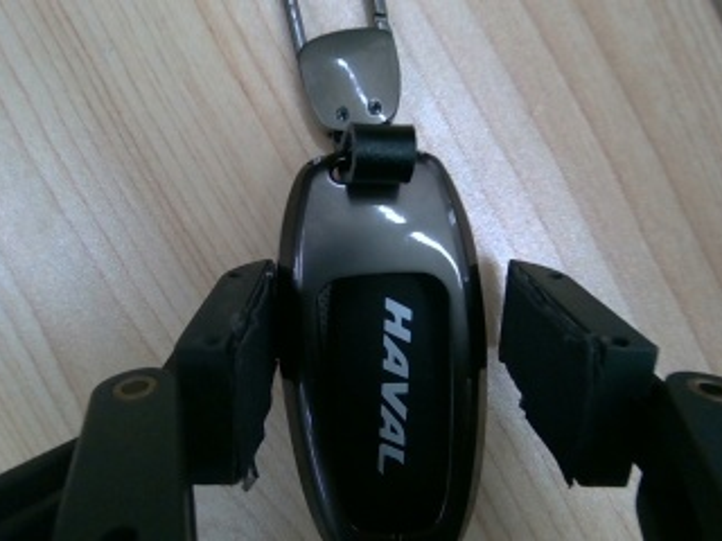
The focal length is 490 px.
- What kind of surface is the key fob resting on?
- A light wood-grain surface
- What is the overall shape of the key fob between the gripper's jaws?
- Oval
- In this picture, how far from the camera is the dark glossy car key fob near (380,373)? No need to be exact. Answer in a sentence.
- The distance from the camera to the dark glossy car key fob near (380,373) is 86mm.
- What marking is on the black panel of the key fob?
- The word "HAVAL" is printed on it in light-coloured capital letters.
